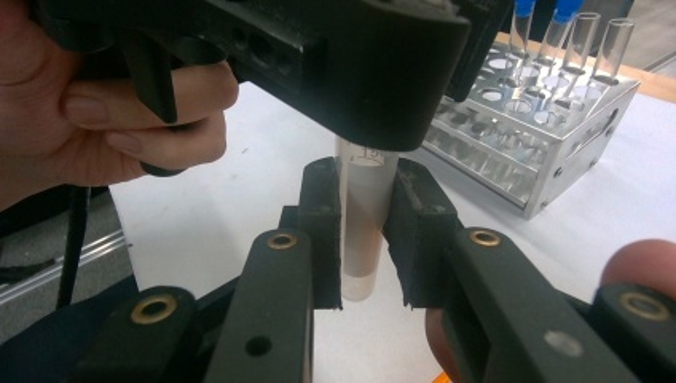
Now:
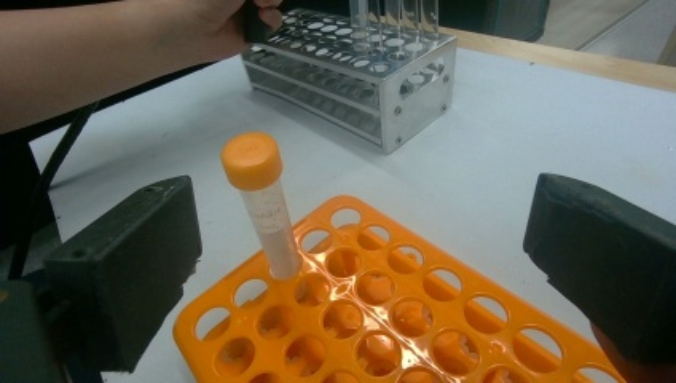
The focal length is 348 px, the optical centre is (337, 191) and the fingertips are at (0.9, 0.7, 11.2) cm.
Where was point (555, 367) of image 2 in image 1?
out of view
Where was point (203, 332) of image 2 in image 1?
out of view
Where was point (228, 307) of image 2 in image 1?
out of view
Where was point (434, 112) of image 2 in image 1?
[583, 168]
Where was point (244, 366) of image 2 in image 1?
out of view
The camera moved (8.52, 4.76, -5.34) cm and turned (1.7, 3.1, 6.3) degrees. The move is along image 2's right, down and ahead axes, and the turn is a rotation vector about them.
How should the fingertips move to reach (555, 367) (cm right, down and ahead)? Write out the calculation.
Match in image 1: out of view, so can't triangulate
Estimated depth ≈ 13.4 cm
Right of the camera ≈ 8.5 cm
Down from the camera ≈ 6.9 cm
Offset = (right, down, depth) - fingertips = (8.5, 6.9, 13.4) - (0.9, 0.7, 11.2) = (7.6, 6.2, 2.2) cm
Would closing now pinch that exact spot? no
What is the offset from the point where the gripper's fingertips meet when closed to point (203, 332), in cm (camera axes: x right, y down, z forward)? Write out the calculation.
Match in image 1: out of view, so can't triangulate
Estimated depth ≈ 17.9 cm
Right of the camera = (x - centre x) * depth / focal length = (203 - 337) * 17.9 / 348 = -6.9 cm
Down from the camera = (y - centre y) * depth / focal length = (332 - 191) * 17.9 / 348 = 7.3 cm
Offset = (right, down, depth) - fingertips = (-6.9, 7.3, 17.9) - (0.9, 0.7, 11.2) = (-7.8, 6.6, 6.7) cm
Would closing now pinch that exact spot? no
